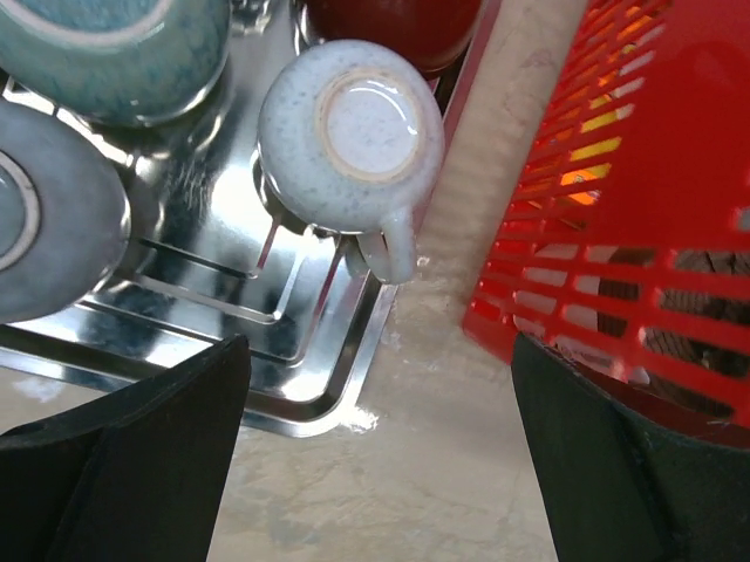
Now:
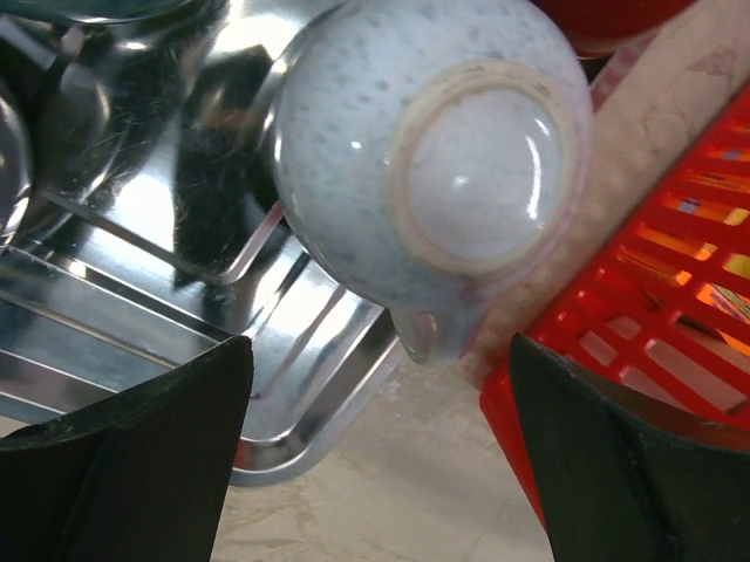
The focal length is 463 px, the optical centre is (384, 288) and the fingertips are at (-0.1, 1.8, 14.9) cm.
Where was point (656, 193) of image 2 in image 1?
[534, 147]
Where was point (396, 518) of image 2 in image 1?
[437, 461]
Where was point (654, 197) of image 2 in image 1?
[533, 149]
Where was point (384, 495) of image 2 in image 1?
[420, 440]
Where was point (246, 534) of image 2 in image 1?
[315, 494]
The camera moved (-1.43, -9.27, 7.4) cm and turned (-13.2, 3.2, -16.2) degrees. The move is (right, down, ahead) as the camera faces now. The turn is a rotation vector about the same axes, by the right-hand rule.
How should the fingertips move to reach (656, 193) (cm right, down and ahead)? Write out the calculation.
Match in image 1: (534, 147)
Lens distortion: small
Corrected for the turn = (534, 147) rotated by (13.2, -3.2, 16.2) degrees = (570, 75)
Shift in y = 75 - 193 = -118 px
Pixels from centre = 75 - 288 = -213 px
Depth = (focal length × move down - pixels from centre × move ahead) / shift = (463 × (-9.27) - (-213) × 7.4) / (-118) = (-4292.01 - (-1576.2)) / (-118) = -2715.81 / (-118) = 23.0 cm
Right of the camera ≈ 13.7 cm
Down from the camera ≈ -4.8 cm
From the fingertips = (right, down, depth) - fingertips = (13.7, -4.8, 23.0) - (-0.1, 1.8, 14.9) = (13.8, -6.6, 8.1) cm
Would the fingertips close on that exact spot? no
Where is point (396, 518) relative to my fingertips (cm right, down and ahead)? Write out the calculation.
Match in image 1: (437, 461)
Lens distortion: small
Corrected for the turn = (437, 461) rotated by (13.2, -3.2, 16.2) degrees = (376, 352)
Shift in y = 352 - 518 = -166 px
Pixels from centre = 352 - 288 = 64 px
Depth = (focal length × move down - pixels from centre × move ahead) / shift = (463 × (-9.27) - 64 × 7.4) / (-166) = (-4292.01 - 473.6) / (-166) = -4765.61 / (-166) = 28.7 cm
Right of the camera ≈ 0.8 cm
Down from the camera ≈ 14.4 cm
From the fingertips = (right, down, depth) - fingertips = (0.8, 14.4, 28.7) - (-0.1, 1.8, 14.9) = (0.9, 12.6, 13.8) cm
Would the fingertips close on that exact spot? no
